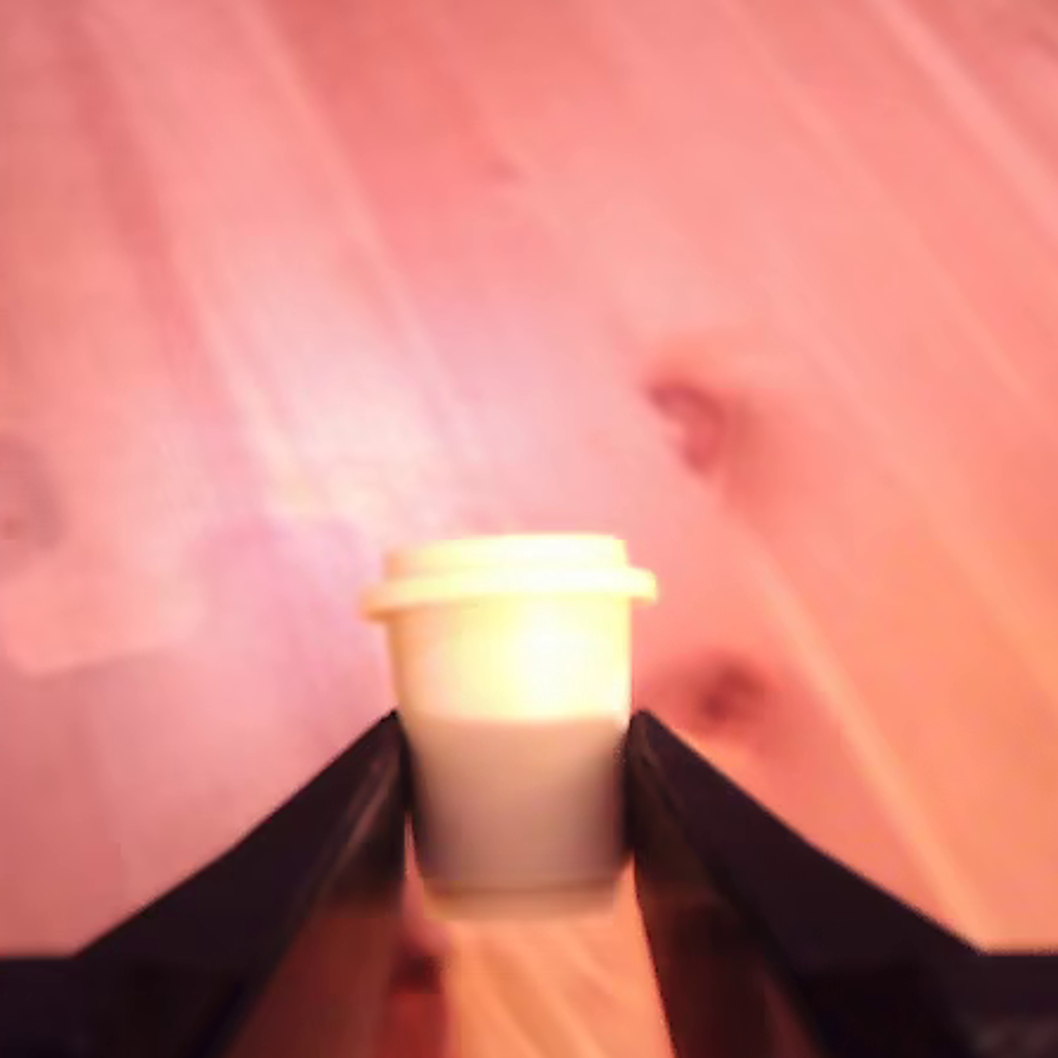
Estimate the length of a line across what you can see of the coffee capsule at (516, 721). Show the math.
Real size ≈ 4.0 cm
Edges: (508, 535), (525, 909)
Apparent size = √((525 - 508)² + (909 - 535)²) = 374 px
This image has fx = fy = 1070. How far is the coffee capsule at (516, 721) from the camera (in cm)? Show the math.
Depth = focal length · real size / apparent size = 1070 · 4.0 / 374 = 11.4 cm
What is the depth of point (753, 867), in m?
0.088
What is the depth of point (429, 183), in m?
0.285
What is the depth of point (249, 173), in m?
0.280
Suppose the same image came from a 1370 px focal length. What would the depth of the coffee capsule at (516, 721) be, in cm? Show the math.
Depth = focal length · real size / apparent size = 1370 · 4.0 / 374 = 14.7 cm
